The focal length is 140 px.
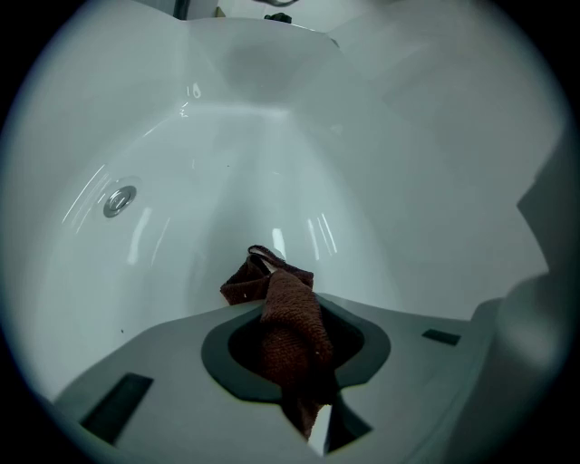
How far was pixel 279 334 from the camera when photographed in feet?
0.228

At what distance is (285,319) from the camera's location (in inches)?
2.86

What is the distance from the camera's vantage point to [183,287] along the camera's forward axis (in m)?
0.122

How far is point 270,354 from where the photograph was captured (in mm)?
62

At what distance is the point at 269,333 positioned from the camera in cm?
7.2

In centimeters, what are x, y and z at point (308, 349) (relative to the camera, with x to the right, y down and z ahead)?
(1.1, 6.6, 6.4)

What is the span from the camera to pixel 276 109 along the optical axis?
1.302 ft

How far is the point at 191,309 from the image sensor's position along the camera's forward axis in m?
0.120

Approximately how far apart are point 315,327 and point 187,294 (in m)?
0.137

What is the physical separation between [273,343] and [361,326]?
50 millimetres

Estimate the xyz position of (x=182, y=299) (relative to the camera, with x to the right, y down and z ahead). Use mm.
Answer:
(-115, 71, 116)

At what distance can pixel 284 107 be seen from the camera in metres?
0.399

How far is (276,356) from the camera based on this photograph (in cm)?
6.1

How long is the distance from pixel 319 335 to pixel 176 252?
170mm

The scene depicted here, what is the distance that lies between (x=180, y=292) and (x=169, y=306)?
2.0cm

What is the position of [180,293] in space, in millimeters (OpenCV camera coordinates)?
(-118, 65, 118)
